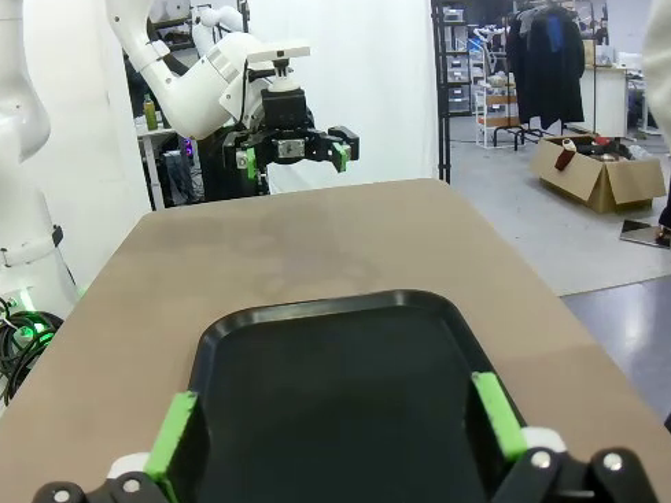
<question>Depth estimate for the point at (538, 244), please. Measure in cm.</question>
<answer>~270.7 cm</answer>
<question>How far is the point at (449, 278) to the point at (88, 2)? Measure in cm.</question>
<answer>~164.7 cm</answer>
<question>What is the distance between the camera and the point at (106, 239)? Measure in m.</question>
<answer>~1.853 m</answer>
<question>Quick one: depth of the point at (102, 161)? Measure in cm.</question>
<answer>~173.0 cm</answer>
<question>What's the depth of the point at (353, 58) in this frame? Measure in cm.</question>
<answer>~222.9 cm</answer>
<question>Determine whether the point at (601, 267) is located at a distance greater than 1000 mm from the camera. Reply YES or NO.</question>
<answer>YES</answer>
